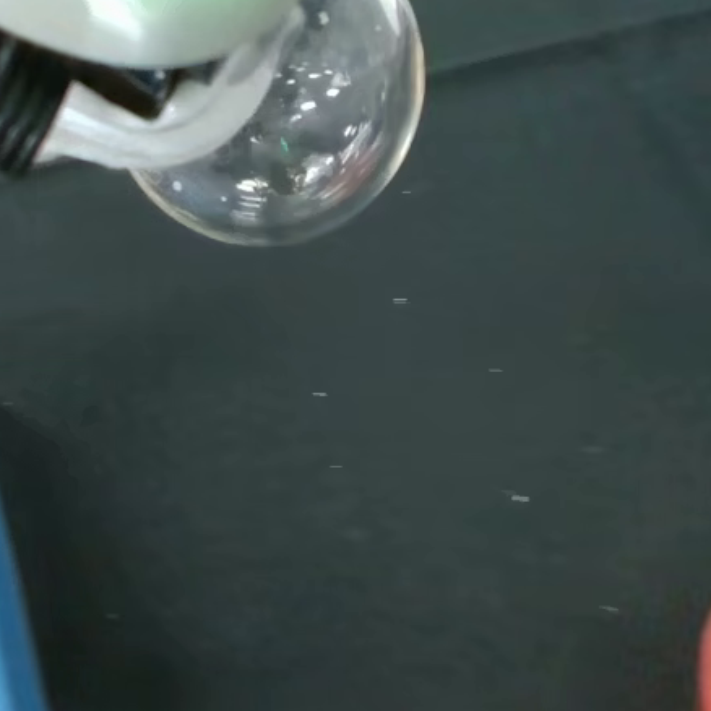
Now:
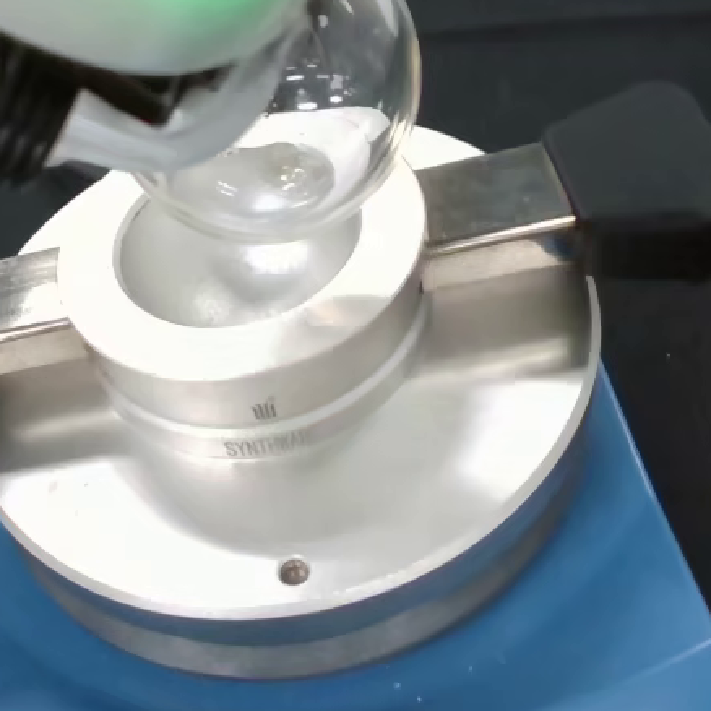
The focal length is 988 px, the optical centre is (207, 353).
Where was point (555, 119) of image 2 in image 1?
[49, 237]
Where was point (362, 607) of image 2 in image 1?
out of view
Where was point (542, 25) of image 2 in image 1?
[49, 164]
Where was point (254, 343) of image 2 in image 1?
out of view
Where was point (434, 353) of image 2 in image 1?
out of view
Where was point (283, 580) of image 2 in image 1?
out of view
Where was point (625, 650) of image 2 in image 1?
out of view
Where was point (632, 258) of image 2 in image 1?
out of view
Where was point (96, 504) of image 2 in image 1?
out of view
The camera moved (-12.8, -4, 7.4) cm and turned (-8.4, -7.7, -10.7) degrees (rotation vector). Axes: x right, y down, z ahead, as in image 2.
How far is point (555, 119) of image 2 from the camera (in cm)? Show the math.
Same point in image 1: (49, 237)
Lens distortion: small
With the camera's turn undone = (49, 237) rotated by (8.4, 7.7, 10.7) degrees = (218, 73)
Parallax in x = 218 − 555 = -337 px
Pixels from centre = 218 − 207 = 11 px
Depth = (focal length × move right − pixels from centre × move ahead) / parallax = (988 × (-12.8) − 11 × 7.4) / (-337) = (-12646.4 − 81.4) / (-337) = -12727.8 / (-337) = 37.8 cm
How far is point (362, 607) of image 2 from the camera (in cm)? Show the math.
Same point in image 1: out of view, so can't triangulate
Depth by eye ≈ 18.5 cm
